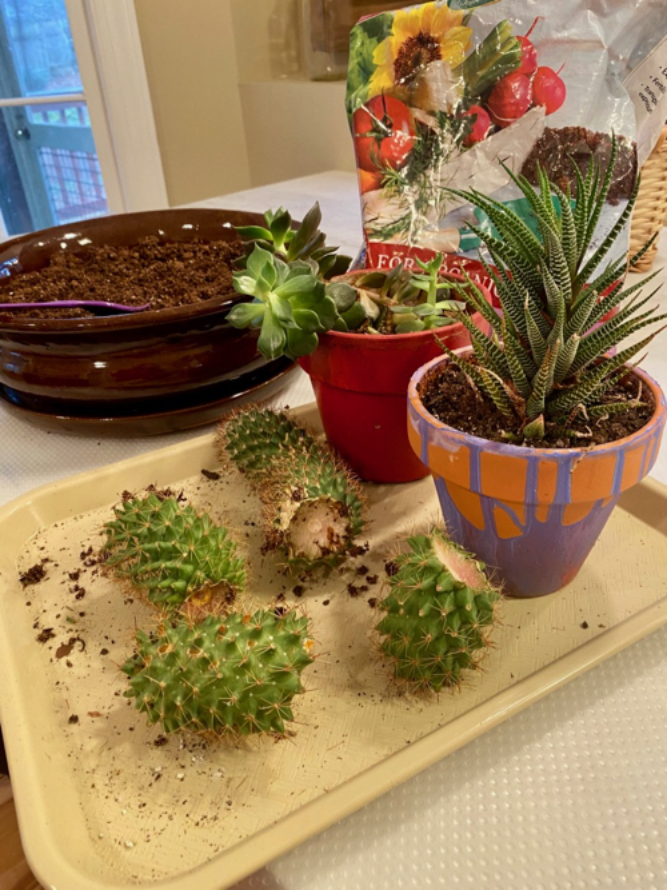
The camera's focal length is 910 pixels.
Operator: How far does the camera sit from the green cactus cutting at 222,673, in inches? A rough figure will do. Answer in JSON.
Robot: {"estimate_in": 13}
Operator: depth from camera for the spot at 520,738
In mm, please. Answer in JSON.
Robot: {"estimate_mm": 352}
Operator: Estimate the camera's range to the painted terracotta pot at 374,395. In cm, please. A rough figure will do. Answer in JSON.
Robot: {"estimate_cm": 45}
